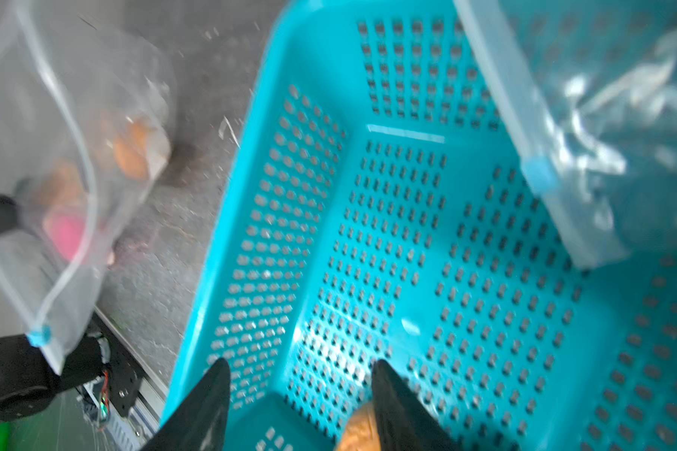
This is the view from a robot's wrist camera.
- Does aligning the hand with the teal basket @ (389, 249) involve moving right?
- yes
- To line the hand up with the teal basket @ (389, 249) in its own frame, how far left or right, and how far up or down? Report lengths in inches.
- right 2.8 inches, down 1.0 inches
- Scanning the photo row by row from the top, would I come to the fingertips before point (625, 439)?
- yes
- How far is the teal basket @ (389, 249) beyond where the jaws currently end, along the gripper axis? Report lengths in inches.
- 4.8 inches
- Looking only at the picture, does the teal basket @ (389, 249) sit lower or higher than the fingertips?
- higher
